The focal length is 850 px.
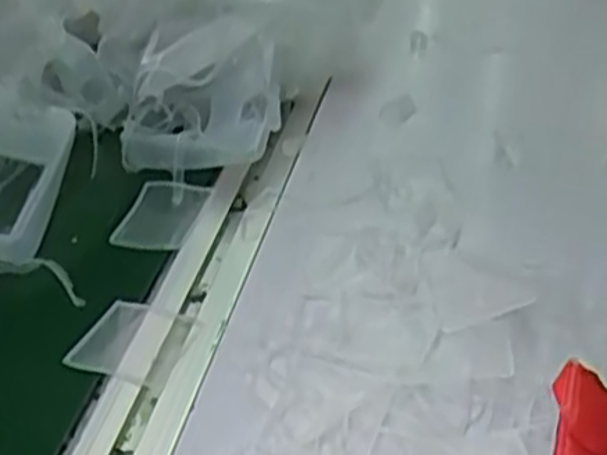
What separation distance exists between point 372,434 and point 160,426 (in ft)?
0.292

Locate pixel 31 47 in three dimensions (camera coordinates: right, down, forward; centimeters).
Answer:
(-16.7, -11.0, 51.6)

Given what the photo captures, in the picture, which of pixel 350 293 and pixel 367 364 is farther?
pixel 350 293

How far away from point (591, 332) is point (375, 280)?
0.101m

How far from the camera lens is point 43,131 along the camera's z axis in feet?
1.578

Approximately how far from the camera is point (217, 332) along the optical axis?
0.392 m

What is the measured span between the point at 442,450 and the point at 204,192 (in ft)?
0.733

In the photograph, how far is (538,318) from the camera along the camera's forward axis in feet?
1.271

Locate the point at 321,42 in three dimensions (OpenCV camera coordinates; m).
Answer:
(0.012, -0.122, 0.559)

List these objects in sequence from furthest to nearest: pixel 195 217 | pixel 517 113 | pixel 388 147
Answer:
pixel 517 113 > pixel 388 147 > pixel 195 217

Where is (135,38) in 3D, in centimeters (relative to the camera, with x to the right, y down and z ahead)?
(-10.7, -12.1, 53.8)

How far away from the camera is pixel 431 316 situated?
0.391m

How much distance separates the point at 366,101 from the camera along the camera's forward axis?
567 millimetres

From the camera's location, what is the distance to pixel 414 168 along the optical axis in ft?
1.670

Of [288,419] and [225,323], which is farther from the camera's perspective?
[225,323]

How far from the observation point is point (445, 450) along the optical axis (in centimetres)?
32.3

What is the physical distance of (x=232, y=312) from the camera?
0.401 m

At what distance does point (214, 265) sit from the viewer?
44.7 centimetres

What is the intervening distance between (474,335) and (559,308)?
0.143 ft

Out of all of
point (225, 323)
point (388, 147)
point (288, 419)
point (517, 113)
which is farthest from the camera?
point (517, 113)

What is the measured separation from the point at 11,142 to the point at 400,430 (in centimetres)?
28.1

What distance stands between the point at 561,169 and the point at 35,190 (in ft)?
2.244
